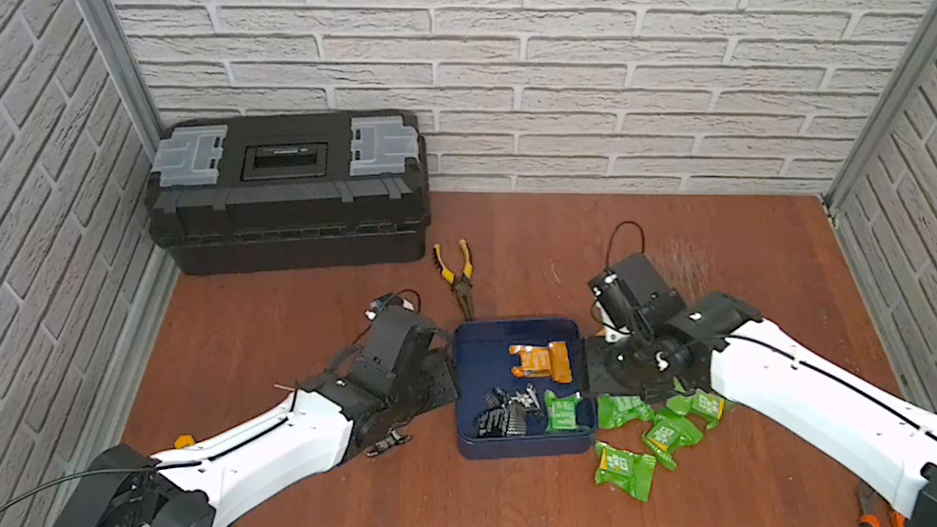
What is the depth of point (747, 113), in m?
1.14
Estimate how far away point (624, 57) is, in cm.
106.6
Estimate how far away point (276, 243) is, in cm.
103.0
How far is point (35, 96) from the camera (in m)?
0.86
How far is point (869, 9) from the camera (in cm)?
99.7
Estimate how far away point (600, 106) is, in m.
1.13
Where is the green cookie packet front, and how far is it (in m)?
(667, 434), 0.927 m
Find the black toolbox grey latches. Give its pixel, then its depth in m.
(305, 188), 0.999 m
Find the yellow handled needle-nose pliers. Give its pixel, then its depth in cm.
(462, 283), 110.3 cm
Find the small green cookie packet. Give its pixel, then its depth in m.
(563, 411), 0.942 m
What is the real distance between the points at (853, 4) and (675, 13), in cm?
25.2
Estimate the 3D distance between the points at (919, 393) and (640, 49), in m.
0.67
